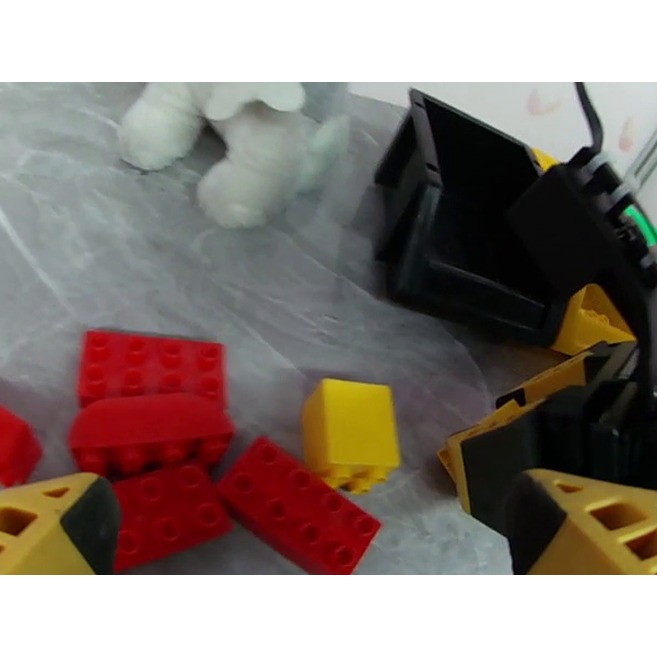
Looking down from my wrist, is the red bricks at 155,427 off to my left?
Yes.
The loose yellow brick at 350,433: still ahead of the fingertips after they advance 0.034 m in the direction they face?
Yes.
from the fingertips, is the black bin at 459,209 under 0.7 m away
Yes.
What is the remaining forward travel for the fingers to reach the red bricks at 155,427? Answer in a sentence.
The red bricks at 155,427 lie ahead of the gripper tips, along the gripper axis, by 0.053 m.
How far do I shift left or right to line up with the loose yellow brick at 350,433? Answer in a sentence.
I need to move sideways to line up with the loose yellow brick at 350,433, and the move is 0.012 m to the right.
